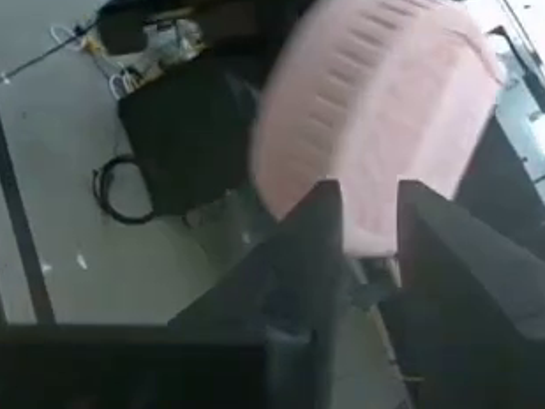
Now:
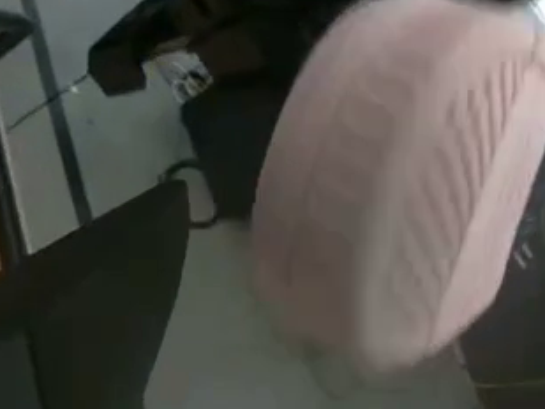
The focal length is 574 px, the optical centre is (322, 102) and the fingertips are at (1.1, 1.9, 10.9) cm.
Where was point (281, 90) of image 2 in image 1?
[271, 51]
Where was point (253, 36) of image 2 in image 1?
[248, 9]
